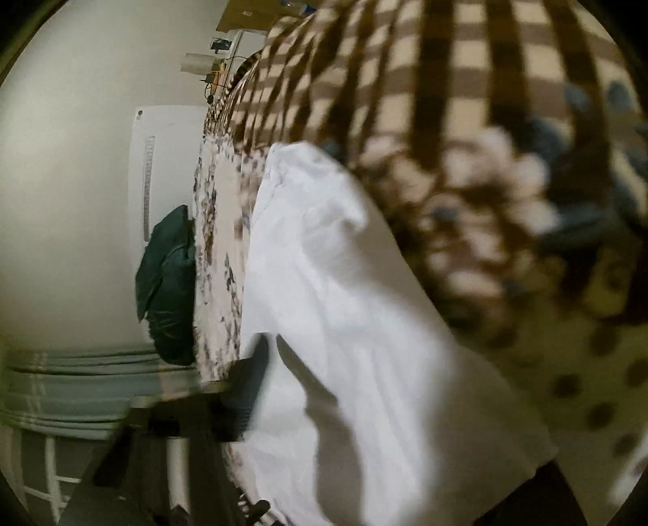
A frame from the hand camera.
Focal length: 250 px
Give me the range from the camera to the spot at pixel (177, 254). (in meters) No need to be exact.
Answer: It's about 1.09m away.
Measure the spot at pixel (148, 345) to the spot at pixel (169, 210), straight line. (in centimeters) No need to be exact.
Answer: About 117cm apart.
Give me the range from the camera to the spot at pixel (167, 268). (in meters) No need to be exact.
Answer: That's 0.91m.
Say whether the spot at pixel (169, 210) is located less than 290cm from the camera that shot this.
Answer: yes
